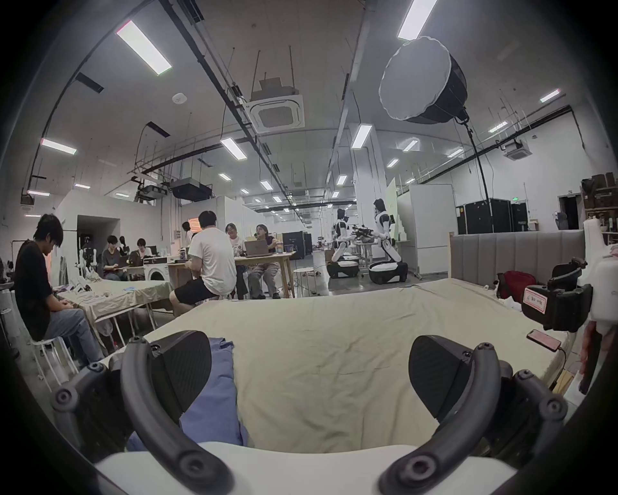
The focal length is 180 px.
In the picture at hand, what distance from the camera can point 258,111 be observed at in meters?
2.592

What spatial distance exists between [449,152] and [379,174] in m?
4.234

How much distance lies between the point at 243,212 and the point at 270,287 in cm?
602.7

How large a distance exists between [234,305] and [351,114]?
249.37 inches

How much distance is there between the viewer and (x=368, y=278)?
3.643 metres

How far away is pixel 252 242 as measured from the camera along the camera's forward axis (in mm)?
2387

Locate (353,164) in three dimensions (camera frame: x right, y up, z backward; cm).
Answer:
(158.7, 300.9, -605.5)

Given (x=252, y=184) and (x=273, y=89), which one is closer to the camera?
(x=273, y=89)

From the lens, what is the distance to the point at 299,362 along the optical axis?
20.73 inches

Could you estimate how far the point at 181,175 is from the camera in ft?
19.855

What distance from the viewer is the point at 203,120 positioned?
13.948 feet

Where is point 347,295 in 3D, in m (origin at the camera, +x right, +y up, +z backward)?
(0.258, -0.327, -1.216)

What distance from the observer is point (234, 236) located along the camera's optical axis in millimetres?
2935

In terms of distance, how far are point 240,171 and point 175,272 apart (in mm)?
6707

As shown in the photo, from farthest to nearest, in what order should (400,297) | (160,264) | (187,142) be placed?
(187,142), (160,264), (400,297)

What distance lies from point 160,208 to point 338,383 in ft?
28.349

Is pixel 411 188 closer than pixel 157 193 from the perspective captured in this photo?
Yes

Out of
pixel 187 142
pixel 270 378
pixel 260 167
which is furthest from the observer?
pixel 260 167

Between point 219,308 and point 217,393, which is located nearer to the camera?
point 217,393

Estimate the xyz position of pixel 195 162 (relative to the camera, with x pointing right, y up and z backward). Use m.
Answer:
(-4.737, 3.551, -6.173)

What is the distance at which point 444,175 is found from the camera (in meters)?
6.507

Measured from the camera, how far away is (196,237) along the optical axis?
1549mm

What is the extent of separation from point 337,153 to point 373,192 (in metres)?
2.028
